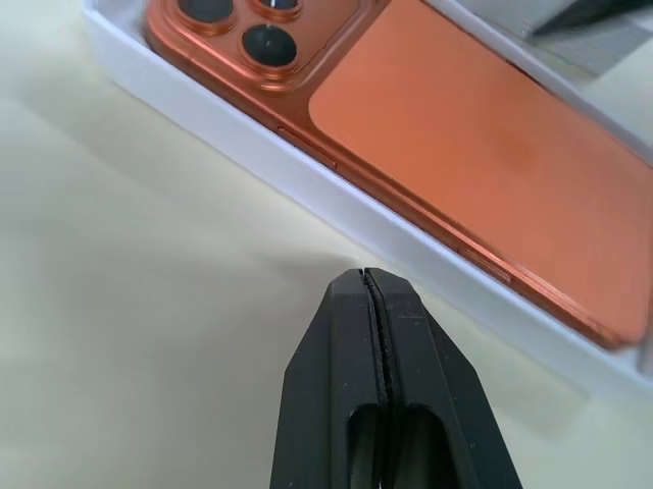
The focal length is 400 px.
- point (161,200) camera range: 10.6 centimeters
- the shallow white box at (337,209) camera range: 10.8 centimeters
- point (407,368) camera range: 6.0 centimeters
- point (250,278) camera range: 10.4 centimeters
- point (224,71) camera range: 9.8 centimeters
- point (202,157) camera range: 11.3 centimeters
